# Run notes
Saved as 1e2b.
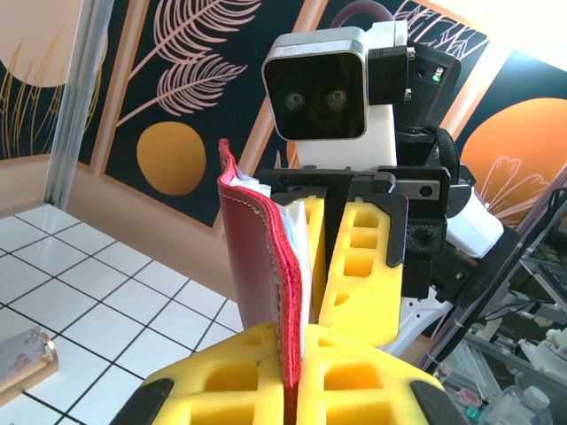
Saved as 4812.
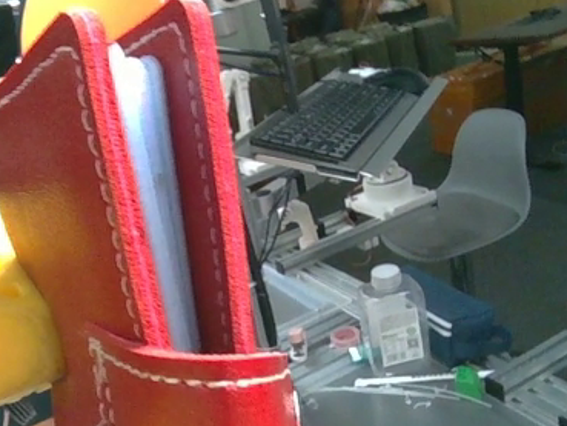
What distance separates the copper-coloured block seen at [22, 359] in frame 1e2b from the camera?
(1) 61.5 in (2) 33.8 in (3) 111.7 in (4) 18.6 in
(4)
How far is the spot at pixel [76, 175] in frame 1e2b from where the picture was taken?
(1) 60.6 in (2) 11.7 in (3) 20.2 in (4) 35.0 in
(4)
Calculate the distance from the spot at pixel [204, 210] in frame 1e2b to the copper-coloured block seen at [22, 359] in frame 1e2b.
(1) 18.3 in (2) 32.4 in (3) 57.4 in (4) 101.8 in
(1)
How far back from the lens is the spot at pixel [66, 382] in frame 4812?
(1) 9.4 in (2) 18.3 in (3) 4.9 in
(3)
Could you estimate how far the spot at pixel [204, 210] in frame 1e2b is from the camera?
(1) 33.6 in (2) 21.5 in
(1)
